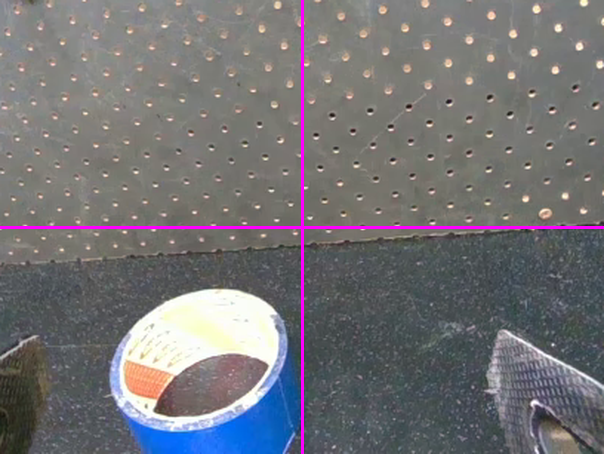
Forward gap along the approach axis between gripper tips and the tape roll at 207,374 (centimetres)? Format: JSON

{"answer_cm": 12.9}

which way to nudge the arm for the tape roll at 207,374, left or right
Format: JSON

{"answer": "left"}

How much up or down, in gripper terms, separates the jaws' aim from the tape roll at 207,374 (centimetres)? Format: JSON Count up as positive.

{"up_cm": -15.9}

